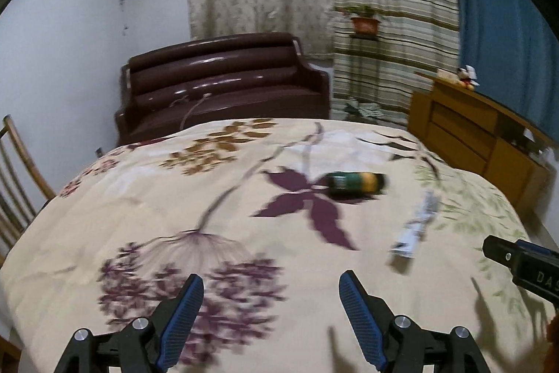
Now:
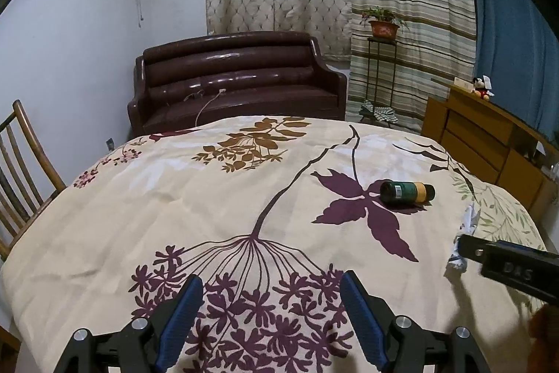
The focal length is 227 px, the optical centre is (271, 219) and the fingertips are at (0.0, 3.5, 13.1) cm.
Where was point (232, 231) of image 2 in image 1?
[181, 227]
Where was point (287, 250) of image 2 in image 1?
[226, 241]
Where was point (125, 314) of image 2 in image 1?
[94, 300]
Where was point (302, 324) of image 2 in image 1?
[226, 307]
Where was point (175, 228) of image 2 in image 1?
[137, 227]
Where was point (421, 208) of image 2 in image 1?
[370, 197]
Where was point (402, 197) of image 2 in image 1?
[347, 187]
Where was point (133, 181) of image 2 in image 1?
[108, 188]
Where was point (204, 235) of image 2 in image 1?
[158, 231]
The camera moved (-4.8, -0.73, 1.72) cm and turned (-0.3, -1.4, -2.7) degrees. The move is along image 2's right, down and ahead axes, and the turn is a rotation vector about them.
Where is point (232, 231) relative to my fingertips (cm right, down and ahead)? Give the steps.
Match in image 1: (181, 227)
Lens distortion: too large to triangulate
Estimated depth: about 19.0 cm
Right of the camera = (x - centre x) * depth / focal length = (232 - 271) * 19.0 / 227 = -3.3 cm
Down from the camera = (y - centre y) * depth / focal length = (231 - 219) * 19.0 / 227 = 1.0 cm
From the fingertips = (right, down, depth) - fingertips = (-3.3, 1.0, 19.0) - (0.0, 3.5, 13.1) = (-3.3, -2.5, 5.9) cm
Between the fingers? no
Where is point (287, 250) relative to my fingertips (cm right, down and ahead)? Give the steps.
Match in image 1: (226, 241)
Lens distortion: small
Without the rotation = (226, 241) rotated by (0.3, 1.4, 2.7) degrees = (231, 238)
Parallax in x = 231 - 287 = -56 px
Pixels from centre = 231 - 271 = -40 px
Depth = (focal length * move right - pixels from centre * move ahead) / parallax = (227 * (-4.8) - (-40) * 1.72) / (-56) = (-1089.6 - (-68.8)) / (-56) = -1020.8 / (-56) = 18.2 cm
Right of the camera = (x - centre x) * depth / focal length = (287 - 271) * 18.2 / 227 = 1.3 cm
Down from the camera = (y - centre y) * depth / focal length = (250 - 219) * 18.2 / 227 = 2.5 cm
From the fingertips = (right, down, depth) - fingertips = (1.3, 2.5, 18.2) - (0.0, 3.5, 13.1) = (1.3, -1.0, 5.1) cm
Between the fingers? no
